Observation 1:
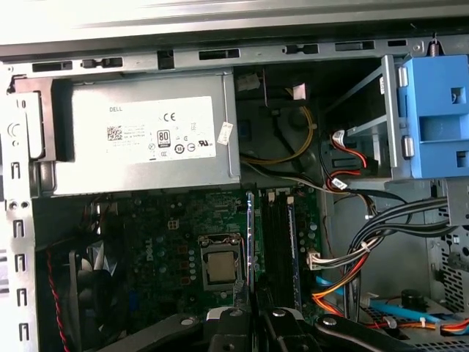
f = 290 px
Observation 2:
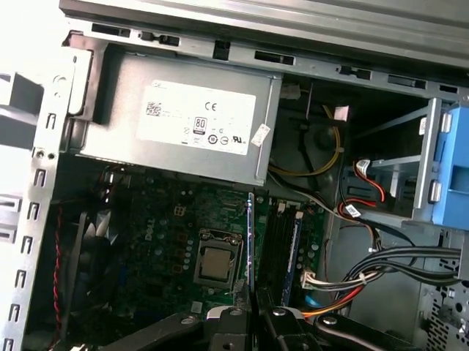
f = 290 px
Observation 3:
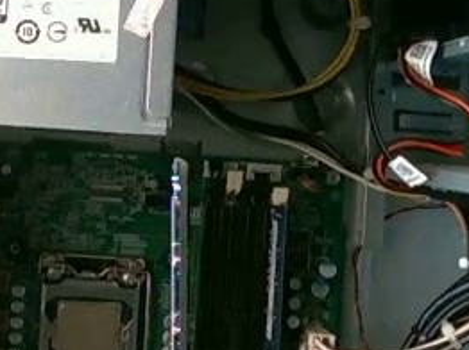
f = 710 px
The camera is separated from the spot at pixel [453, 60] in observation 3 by 11.7 in.
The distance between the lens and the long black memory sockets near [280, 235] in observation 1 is 13.2 in.
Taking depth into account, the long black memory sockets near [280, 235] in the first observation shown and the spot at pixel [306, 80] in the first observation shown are 7.3 in apart.
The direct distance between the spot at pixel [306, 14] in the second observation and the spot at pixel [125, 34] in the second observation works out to 4.8 in.
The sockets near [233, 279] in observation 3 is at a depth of 13.2 in.
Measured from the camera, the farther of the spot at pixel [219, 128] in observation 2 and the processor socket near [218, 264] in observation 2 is the processor socket near [218, 264] in observation 2.
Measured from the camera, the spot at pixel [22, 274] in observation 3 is 13.0 in away.
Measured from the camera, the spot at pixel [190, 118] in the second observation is 8.0 in away.
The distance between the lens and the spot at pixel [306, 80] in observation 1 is 8.1 in.
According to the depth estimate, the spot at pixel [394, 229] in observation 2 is 10.9 in from the camera.
